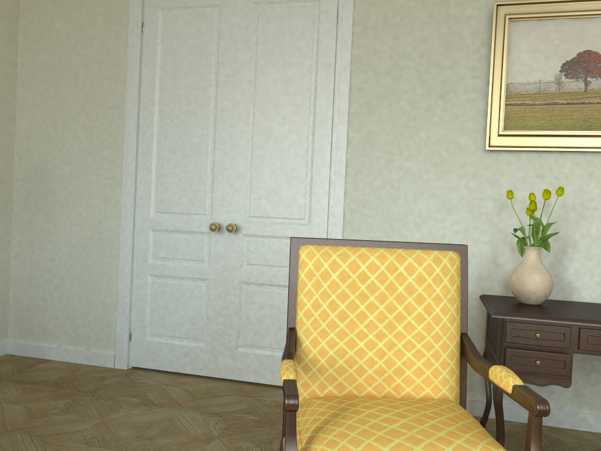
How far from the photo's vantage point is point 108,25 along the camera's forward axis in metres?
3.80

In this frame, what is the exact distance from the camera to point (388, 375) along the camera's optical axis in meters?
1.84

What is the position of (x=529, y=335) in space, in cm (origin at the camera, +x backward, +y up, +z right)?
(-237, -50, 104)

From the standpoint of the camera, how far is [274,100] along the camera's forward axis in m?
3.50

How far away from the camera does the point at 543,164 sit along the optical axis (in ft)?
10.1

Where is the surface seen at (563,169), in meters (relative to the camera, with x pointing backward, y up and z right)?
(-3.05, 0.33, 1.54)

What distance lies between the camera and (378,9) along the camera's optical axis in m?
3.31

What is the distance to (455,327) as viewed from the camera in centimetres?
188

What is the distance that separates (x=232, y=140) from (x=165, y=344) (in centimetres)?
152

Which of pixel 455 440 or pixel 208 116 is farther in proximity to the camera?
pixel 208 116

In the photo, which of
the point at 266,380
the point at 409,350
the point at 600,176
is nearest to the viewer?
the point at 409,350

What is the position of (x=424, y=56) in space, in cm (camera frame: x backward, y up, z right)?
(-324, 105, 77)

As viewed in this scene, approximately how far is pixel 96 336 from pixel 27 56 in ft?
7.16

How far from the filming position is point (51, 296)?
393 cm

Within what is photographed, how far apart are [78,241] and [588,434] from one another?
3.58 metres

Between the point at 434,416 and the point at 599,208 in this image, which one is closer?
the point at 434,416

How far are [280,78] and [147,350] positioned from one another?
2129 millimetres

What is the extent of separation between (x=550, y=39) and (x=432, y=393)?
2.29 m

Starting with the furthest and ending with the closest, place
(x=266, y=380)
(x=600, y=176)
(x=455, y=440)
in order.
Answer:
(x=266, y=380) > (x=600, y=176) > (x=455, y=440)

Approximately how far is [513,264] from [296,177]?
1459 mm

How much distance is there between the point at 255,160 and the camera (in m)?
3.54

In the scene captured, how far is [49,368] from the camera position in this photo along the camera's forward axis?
370 cm

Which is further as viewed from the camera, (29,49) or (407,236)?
(29,49)
